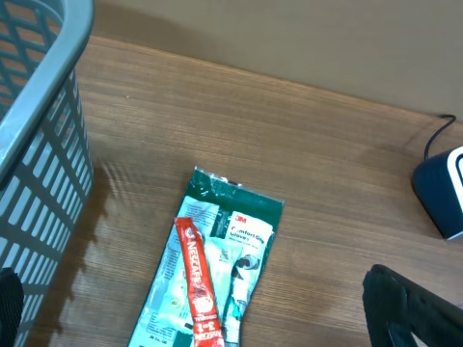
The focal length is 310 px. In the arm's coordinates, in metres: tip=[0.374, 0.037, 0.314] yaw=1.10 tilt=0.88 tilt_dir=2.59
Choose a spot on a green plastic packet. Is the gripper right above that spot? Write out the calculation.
Green plastic packet: pixel (234, 213)
Going straight down, the gripper lands at: (174, 305)
Gap right in the image: about 0.079 m
Gap up in the image: about 0.119 m
Image right, in the arm's axes = (cos(yaw), sin(yaw)) = (cos(1.10), sin(1.10)) = (0.454, 0.891)
Image up, in the arm's axes = (-sin(yaw), cos(yaw)) = (-0.891, 0.454)
Move = gap right * image right + gap up * image up = 0.079 * (0.454, 0.891) + 0.119 * (-0.891, 0.454) = (-0.070, 0.124) m
New position = tip + move = (0.374, 0.037) + (-0.070, 0.124) = (0.304, 0.161) m
Length of the move = sqrt((-0.070)^2 + 0.124^2) = 0.142 m
Lined up (within 0.02 m)? 0.142 >= 0.02, so no
